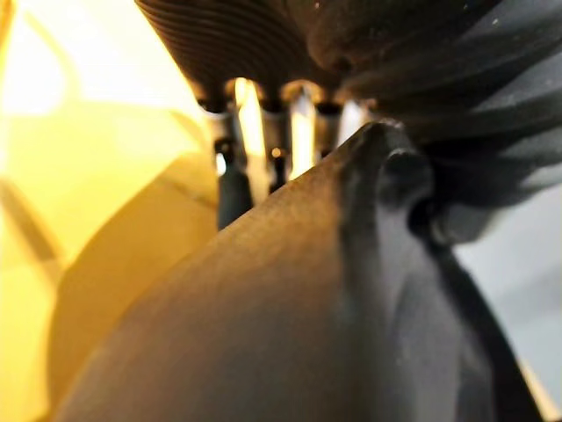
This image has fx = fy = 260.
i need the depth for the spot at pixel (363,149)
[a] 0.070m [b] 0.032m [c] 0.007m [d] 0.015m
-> a
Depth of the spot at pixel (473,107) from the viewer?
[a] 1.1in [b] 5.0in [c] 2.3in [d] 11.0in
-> c
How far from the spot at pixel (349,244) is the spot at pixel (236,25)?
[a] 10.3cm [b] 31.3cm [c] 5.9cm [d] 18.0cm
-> c
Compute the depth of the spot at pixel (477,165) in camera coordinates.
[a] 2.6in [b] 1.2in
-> a
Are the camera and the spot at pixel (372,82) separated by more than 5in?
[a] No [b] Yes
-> a
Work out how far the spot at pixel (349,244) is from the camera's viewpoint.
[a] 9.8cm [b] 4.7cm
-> b
